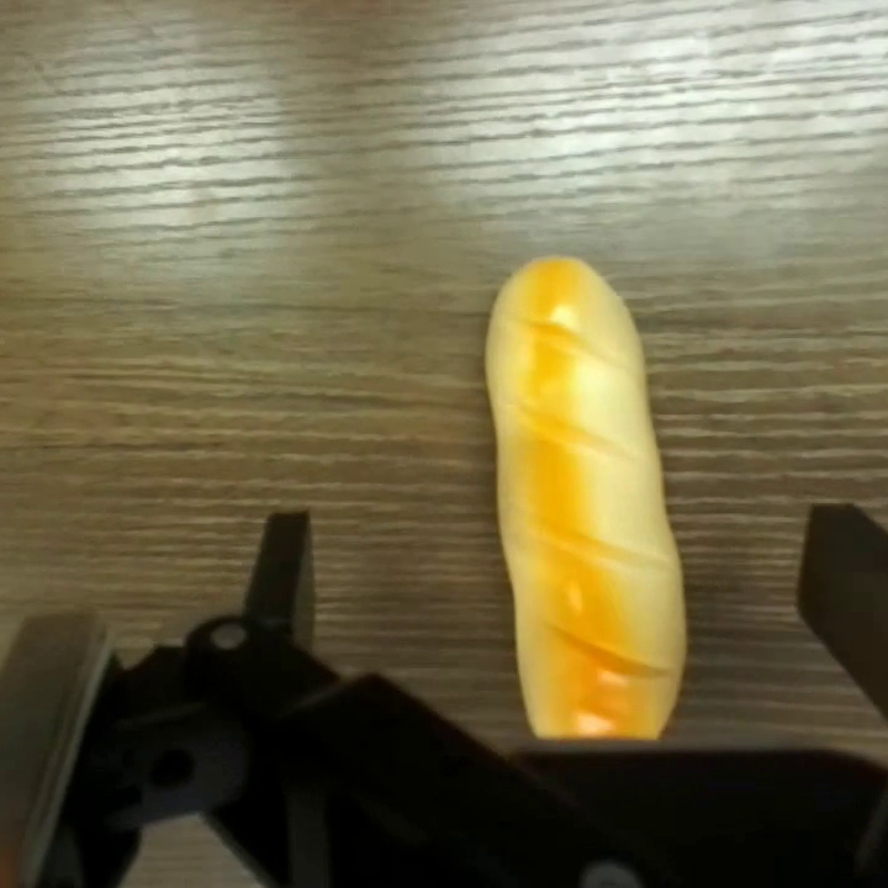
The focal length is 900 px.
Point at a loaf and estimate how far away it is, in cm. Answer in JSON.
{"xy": [582, 495], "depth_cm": 18.3}
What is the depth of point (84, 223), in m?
0.212
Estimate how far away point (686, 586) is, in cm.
20.6
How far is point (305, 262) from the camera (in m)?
0.208
